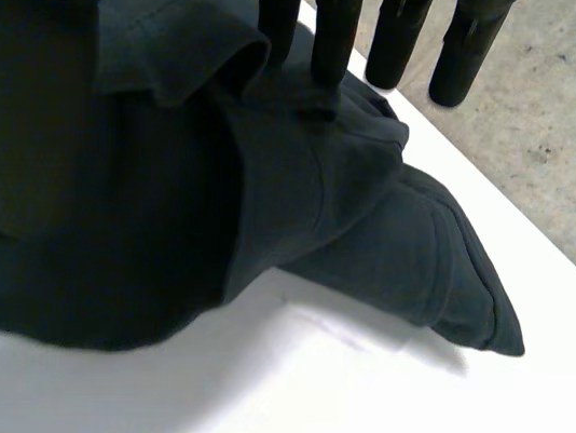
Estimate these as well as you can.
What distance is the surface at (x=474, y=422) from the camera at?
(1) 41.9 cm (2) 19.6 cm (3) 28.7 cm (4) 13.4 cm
2
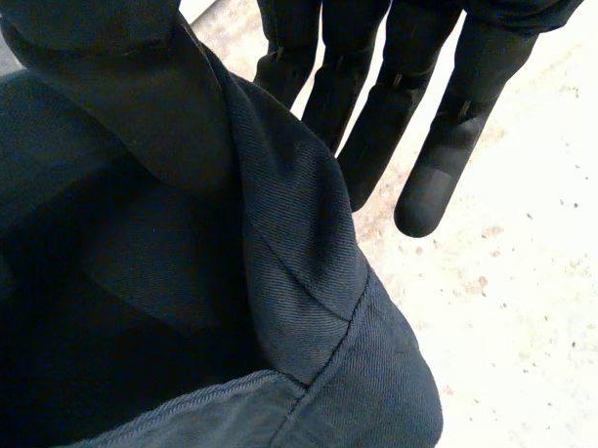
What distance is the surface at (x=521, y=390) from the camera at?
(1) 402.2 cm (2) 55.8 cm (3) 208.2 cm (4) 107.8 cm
2
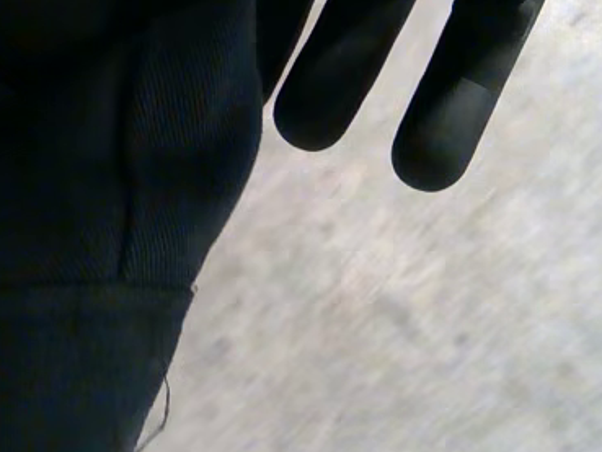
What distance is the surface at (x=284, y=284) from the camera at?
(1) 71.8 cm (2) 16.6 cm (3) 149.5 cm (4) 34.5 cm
1
